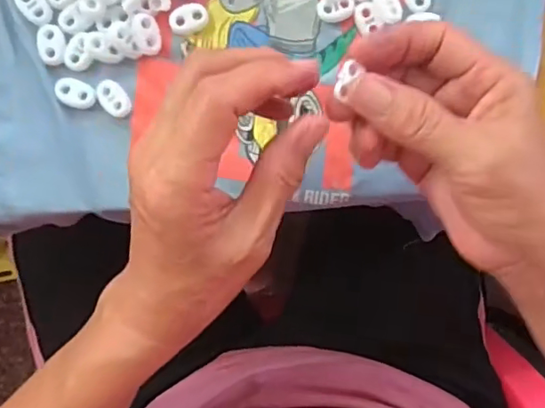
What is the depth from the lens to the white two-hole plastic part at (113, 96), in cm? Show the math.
Edges: (99, 82), (127, 116)
Real span across the line of sight ≈ 2.6 cm
Span in the image = sqrt((127 - 99)^2 + (116 - 82)^2) = 44 px
Focal length ≈ 540 px
Distance = focal length * real span / span in the image = 540 * 2.6 / 44 = 31.9 cm
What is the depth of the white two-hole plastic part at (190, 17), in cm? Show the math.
Edges: (168, 20), (208, 20)
Real span across the line of sight ≈ 2.3 cm
Span in the image = 208 - 168 = 40 px
Distance = focal length * real span / span in the image = 540 * 2.3 / 40 = 31.1 cm
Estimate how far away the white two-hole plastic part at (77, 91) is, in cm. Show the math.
Edges: (54, 93), (96, 93)
Real span across the line of sight ≈ 2.4 cm
Span in the image = 96 - 54 = 42 px
Distance = focal length * real span / span in the image = 540 * 2.4 / 42 = 30.9 cm
